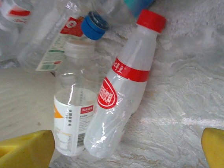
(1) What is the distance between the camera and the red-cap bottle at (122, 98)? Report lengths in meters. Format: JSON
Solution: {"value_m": 0.181}
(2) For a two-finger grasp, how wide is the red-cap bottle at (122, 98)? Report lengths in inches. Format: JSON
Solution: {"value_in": 2.0}
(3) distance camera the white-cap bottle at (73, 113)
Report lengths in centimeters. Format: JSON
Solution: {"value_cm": 21.9}
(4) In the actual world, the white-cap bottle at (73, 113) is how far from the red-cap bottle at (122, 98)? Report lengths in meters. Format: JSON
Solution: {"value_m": 0.086}
